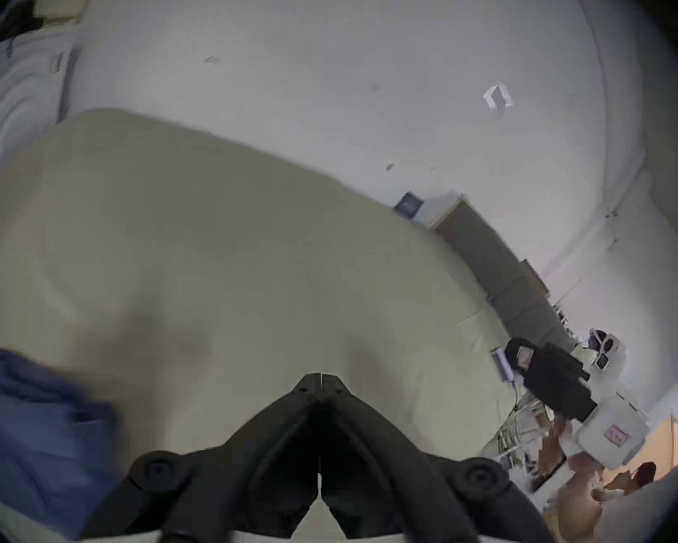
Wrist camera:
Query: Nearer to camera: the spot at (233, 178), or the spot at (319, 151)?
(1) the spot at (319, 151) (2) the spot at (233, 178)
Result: 2
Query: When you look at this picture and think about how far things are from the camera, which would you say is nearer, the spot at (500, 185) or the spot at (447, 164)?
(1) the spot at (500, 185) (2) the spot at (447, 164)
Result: 2
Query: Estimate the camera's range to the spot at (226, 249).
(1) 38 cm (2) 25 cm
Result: 1
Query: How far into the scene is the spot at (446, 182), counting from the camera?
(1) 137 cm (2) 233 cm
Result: 1
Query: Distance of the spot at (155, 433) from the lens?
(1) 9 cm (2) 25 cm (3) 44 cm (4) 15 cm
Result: 4
